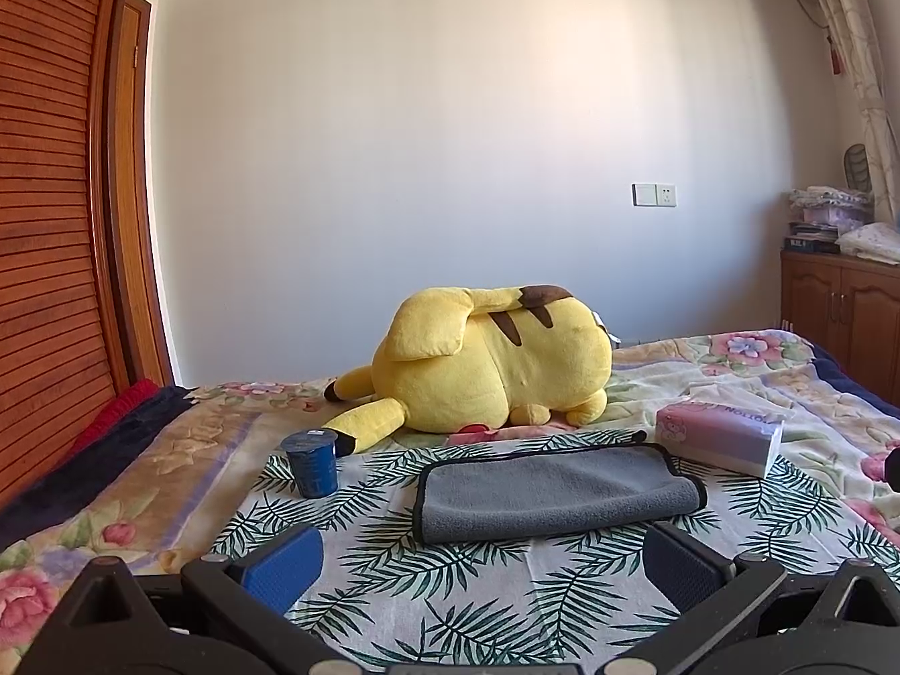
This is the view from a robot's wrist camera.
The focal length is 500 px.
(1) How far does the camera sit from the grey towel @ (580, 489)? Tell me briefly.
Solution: Roughly 50.3 centimetres.
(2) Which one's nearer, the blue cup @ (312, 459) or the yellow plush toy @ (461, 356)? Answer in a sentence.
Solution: It's the blue cup.
